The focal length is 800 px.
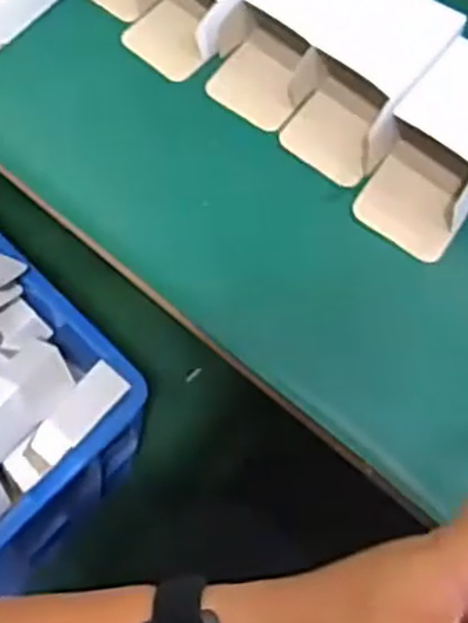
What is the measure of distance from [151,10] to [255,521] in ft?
1.99

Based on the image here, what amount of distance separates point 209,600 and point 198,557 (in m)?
0.67

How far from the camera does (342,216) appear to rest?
0.56 m

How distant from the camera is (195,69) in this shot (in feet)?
1.89

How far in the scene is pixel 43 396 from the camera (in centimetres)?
88.2

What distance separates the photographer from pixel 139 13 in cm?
59.3

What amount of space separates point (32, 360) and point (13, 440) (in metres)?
0.08

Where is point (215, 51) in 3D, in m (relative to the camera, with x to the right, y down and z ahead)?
(-0.012, -0.189, 0.572)

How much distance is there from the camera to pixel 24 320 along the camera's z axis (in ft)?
3.09

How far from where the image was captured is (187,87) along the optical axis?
0.58 meters

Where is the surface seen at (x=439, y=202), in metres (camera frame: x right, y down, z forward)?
(0.135, -0.074, 0.558)

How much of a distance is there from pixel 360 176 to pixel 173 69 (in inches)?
6.09

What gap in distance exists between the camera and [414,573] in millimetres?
353

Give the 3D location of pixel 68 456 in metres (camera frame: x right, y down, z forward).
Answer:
(-0.170, 0.144, 0.846)

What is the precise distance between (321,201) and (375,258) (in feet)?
0.17

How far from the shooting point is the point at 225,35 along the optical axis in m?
0.57

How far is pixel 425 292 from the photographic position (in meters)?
0.55
